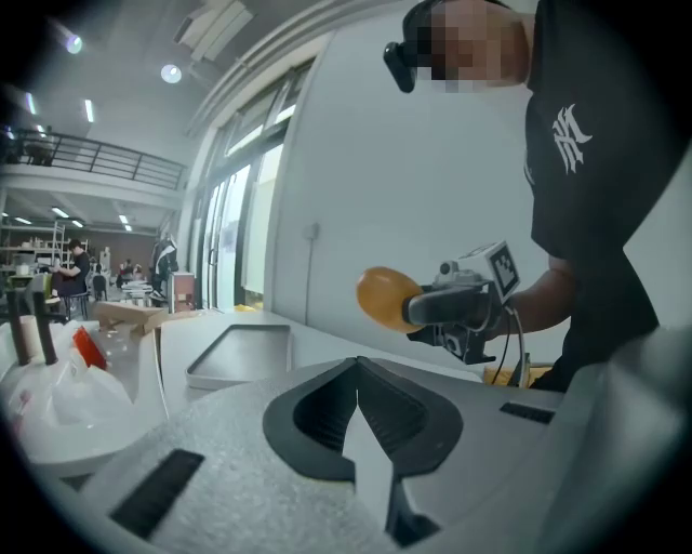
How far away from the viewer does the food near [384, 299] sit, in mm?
164 millimetres.
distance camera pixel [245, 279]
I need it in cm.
153.5 centimetres.
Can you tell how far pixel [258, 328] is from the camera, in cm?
61.3 centimetres.
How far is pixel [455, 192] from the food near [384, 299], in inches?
26.2 inches.
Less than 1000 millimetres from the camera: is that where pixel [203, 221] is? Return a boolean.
False
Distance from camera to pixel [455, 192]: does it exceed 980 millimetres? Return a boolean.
False
